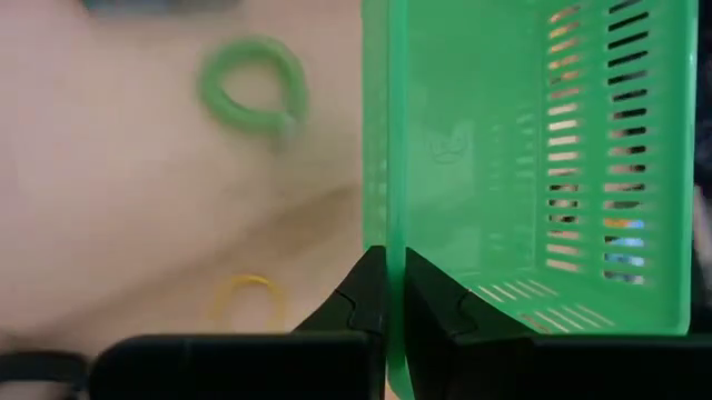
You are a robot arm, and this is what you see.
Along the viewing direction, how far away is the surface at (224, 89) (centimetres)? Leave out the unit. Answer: 17.0
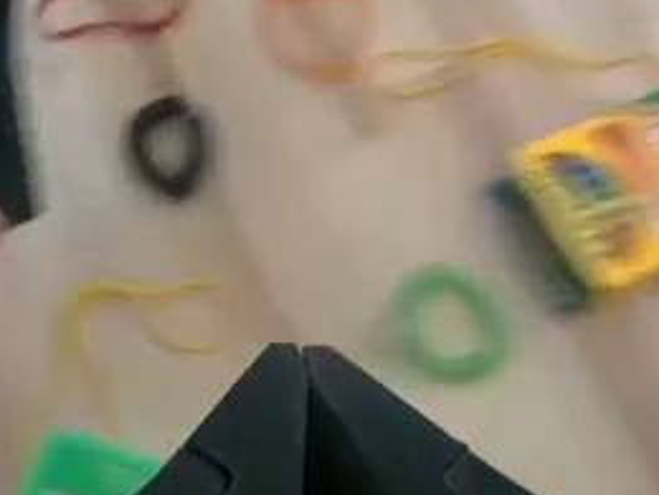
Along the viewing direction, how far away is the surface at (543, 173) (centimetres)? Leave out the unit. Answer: 36.8
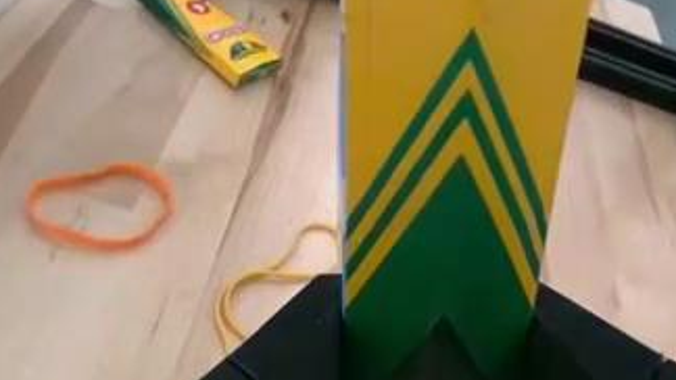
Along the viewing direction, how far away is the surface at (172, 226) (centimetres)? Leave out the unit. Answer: 33.6
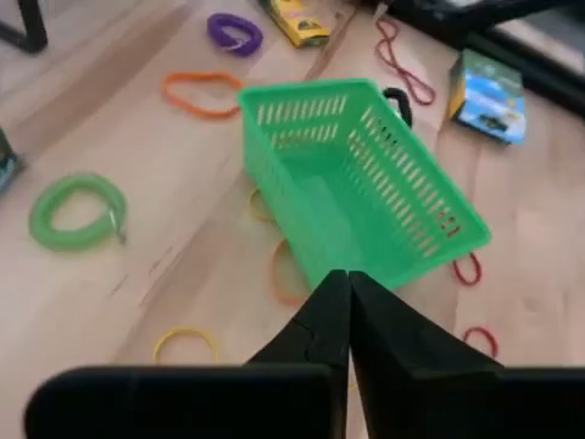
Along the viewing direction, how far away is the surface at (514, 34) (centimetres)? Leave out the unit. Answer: 52.5
